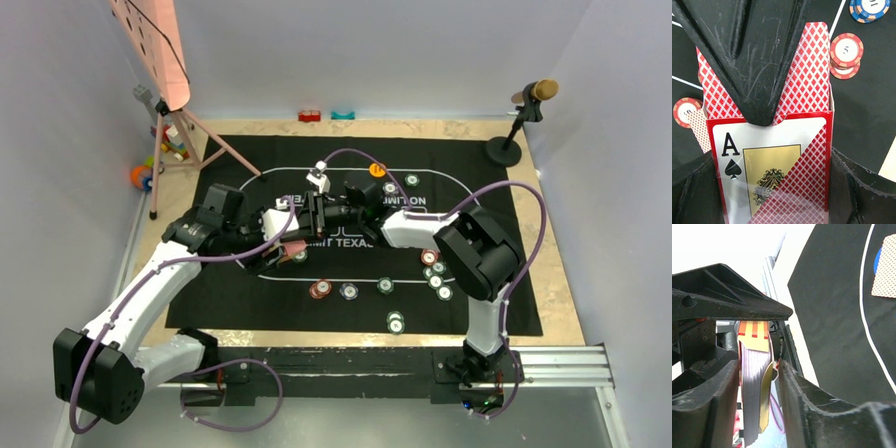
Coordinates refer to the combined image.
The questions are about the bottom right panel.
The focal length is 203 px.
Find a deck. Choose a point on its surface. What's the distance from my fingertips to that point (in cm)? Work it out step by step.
Where the fingertips would meet: at (757, 374), depth ≈ 14.8 cm
Deck: at (754, 383), depth ≈ 13.0 cm
Ahead = object depth - fingertip depth = 13.0 - 14.8 = -1.8 cm
Right of the fingertips ≈ -0.2 cm
Down from the fingertips ≈ 0.2 cm
Distance = sqrt(ahead^2 + right^2 + down^2) = sqrt((-1.8)^2 + (-0.2)^2 + 0.2^2) = 1.8 cm
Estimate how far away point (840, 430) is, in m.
0.05
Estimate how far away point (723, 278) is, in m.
0.18
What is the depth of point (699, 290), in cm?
16.5
